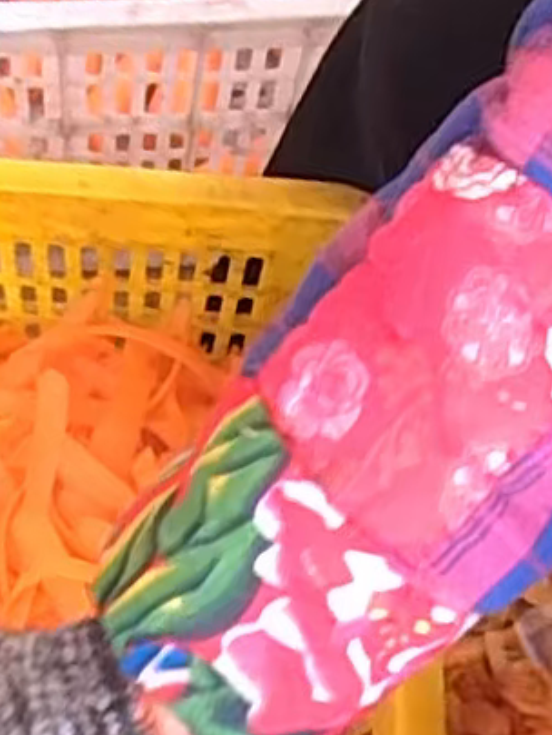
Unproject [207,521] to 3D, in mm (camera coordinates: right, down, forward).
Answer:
(-16, 36, 256)

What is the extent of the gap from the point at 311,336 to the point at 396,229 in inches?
1.27

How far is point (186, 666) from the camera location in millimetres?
248

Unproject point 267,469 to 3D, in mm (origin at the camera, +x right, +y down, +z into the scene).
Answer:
(-2, 23, 255)

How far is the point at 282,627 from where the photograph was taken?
24.9cm

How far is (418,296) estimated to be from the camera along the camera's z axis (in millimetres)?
258

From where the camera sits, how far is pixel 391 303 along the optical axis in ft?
0.859

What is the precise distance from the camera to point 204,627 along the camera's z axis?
24.8cm

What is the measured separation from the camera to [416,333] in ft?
0.838

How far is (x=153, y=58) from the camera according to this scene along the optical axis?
62.9cm

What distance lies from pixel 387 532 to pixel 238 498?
0.112 ft

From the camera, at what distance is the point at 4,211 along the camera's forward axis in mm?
509

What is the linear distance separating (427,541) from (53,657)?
3.66 inches

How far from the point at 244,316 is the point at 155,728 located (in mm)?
373

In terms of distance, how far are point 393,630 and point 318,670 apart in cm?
2.0

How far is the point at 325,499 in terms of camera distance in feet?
0.831

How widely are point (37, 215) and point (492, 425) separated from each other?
31.8 cm

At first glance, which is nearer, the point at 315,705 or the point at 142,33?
the point at 315,705

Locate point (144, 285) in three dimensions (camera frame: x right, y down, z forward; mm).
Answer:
(-68, -42, 570)
